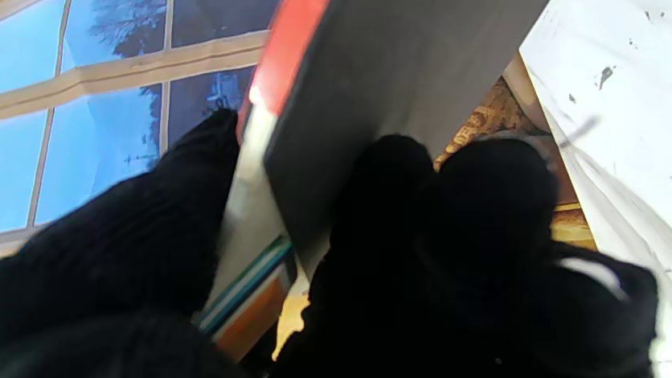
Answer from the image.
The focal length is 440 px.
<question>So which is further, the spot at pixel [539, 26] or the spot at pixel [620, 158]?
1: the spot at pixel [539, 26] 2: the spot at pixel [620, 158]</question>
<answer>1</answer>
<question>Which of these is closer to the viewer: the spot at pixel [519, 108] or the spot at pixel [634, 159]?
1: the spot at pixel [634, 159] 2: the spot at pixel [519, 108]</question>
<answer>1</answer>
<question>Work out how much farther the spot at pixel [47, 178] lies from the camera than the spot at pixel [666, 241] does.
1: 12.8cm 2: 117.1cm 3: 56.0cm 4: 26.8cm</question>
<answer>4</answer>
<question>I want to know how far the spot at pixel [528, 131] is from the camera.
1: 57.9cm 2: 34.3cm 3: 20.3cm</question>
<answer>1</answer>
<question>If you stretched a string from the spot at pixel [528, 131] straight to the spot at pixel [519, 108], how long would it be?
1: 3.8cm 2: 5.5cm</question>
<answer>1</answer>
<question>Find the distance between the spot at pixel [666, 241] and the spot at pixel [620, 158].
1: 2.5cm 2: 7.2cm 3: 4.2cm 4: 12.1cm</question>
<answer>2</answer>
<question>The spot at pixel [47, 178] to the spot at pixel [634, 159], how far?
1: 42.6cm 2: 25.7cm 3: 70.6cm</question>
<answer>3</answer>
